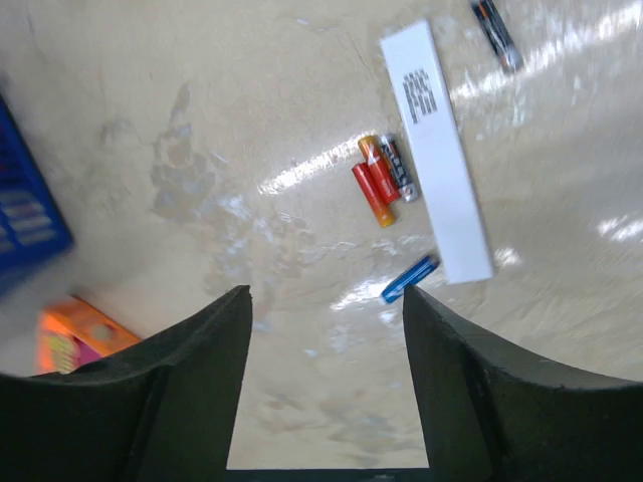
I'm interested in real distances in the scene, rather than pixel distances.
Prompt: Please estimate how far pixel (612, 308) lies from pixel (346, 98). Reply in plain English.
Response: Roughly 19.5 centimetres in a straight line.

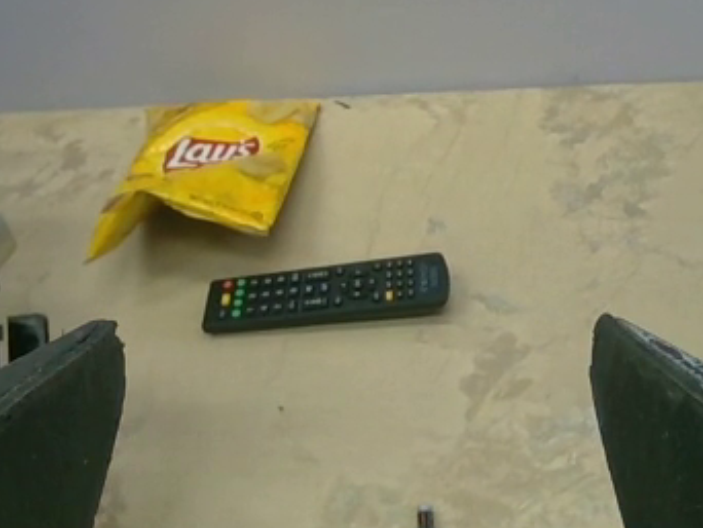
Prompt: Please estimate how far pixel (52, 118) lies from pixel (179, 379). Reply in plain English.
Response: Roughly 39.6 centimetres in a straight line.

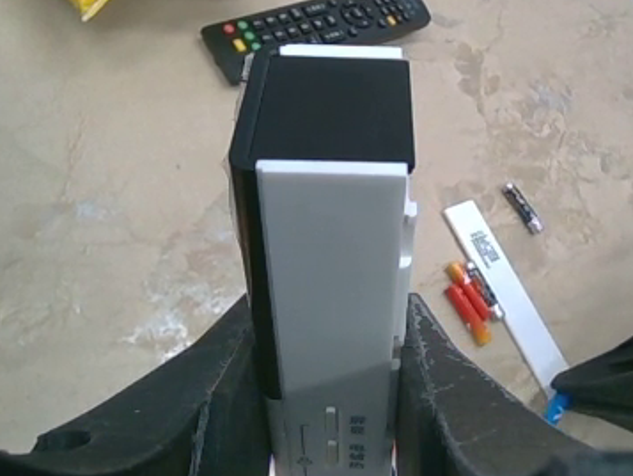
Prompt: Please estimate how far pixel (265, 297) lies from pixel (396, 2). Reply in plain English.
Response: Roughly 48.1 centimetres in a straight line.

